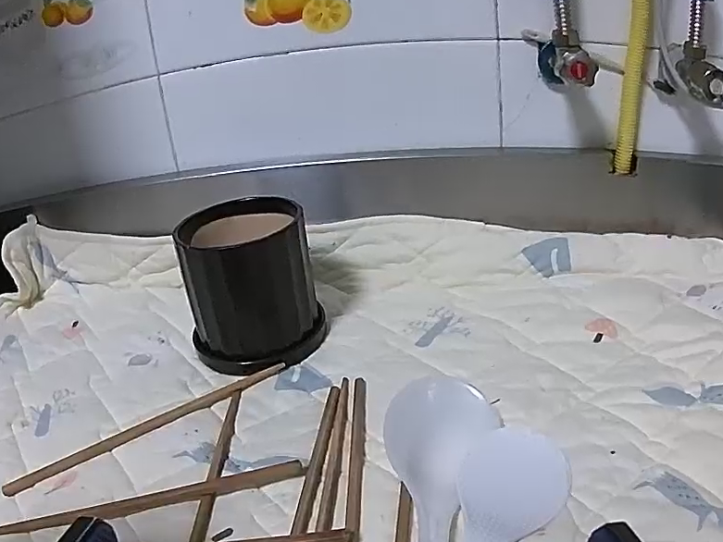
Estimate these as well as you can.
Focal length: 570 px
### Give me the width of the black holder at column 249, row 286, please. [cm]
9.9 cm

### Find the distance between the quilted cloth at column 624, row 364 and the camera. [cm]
39.9 cm

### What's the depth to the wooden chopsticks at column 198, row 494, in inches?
13.5 in

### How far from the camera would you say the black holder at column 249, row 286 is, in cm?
40.7 cm

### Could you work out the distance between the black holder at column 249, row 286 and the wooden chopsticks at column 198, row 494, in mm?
154 mm

